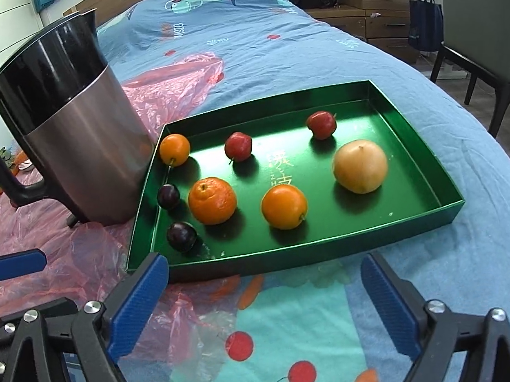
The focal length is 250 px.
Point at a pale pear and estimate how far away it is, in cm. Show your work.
Position in the image: (360, 166)
Edge pixels: (360, 139), (360, 194)
Span in pixels = 194 - 139 = 55 px
Actual span ≈ 4.9 cm
Distance from the camera = focal length × actual span / span in pixels = 250 × 4.9 / 55 = 22.3 cm
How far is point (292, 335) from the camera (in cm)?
15.5
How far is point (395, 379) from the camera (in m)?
0.113
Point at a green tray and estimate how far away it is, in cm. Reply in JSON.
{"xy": [440, 214], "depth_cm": 16.8}
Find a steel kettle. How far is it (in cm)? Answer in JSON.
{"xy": [80, 138], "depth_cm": 19.3}
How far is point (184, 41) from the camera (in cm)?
83.1
